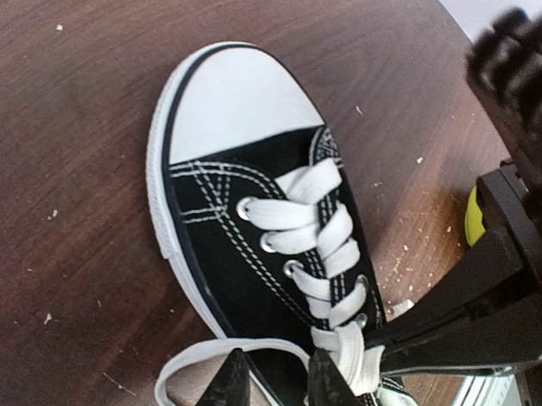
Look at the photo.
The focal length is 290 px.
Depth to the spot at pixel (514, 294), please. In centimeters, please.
About 6.8 cm
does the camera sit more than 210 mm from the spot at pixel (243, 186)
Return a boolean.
False
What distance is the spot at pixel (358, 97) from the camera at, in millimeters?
About 199 mm
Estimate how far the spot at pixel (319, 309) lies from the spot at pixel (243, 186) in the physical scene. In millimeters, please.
About 57 mm
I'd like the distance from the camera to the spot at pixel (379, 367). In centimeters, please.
About 8.9 cm
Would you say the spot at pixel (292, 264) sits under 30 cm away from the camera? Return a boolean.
True
